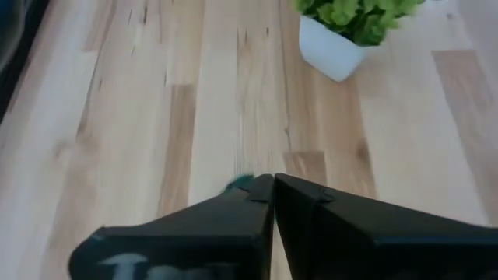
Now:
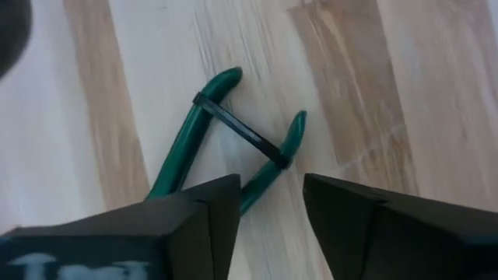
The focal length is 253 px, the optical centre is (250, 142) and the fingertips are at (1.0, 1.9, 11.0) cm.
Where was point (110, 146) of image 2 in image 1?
[169, 200]
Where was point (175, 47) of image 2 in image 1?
[222, 157]
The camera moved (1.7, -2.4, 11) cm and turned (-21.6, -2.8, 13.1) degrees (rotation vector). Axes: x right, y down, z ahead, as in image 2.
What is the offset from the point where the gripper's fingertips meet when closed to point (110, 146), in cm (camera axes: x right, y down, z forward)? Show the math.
Match in image 1: (169, 200)
Lens distortion: small
Without the rotation = (169, 200) rotated by (21.6, 2.8, -13.1) degrees = (188, 119)
Parallax in x = 188 - 110 = 78 px
Pixels from centre = 188 - 250 = -62 px
Depth = (focal length * move right - pixels from centre * move ahead) / parallax = (253 * 1.7 - (-62) * 11) / 78 = (430.1 - (-682)) / 78 = 1112.1 / 78 = 14.3 cm
Right of the camera = (x - centre x) * depth / focal length = (110 - 250) * 14.3 / 253 = -7.9 cm
Down from the camera = (y - centre y) * depth / focal length = (146 - 142) * 14.3 / 253 = 0.2 cm
Offset = (right, down, depth) - fingertips = (-7.9, 0.2, 14.3) - (1.0, 1.9, 11.0) = (-8.9, -1.7, 3.3) cm
Between the fingers? no
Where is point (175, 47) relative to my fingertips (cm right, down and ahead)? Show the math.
Match in image 1: (222, 157)
Lens distortion: small
Without the rotation = (222, 157) rotated by (21.6, 2.8, -13.1) degrees = (227, 65)
Parallax in x = 227 - 175 = 52 px
Pixels from centre = 227 - 250 = -23 px
Depth = (focal length * move right - pixels from centre * move ahead) / parallax = (253 * 1.7 - (-23) * 11) / 52 = (430.1 - (-253)) / 52 = 683.1 / 52 = 13.1 cm
Right of the camera = (x - centre x) * depth / focal length = (175 - 250) * 13.1 / 253 = -3.9 cm
Down from the camera = (y - centre y) * depth / focal length = (47 - 142) * 13.1 / 253 = -4.9 cm
Offset = (right, down, depth) - fingertips = (-3.9, -4.9, 13.1) - (1.0, 1.9, 11.0) = (-4.9, -6.8, 2.1) cm
Between the fingers? no
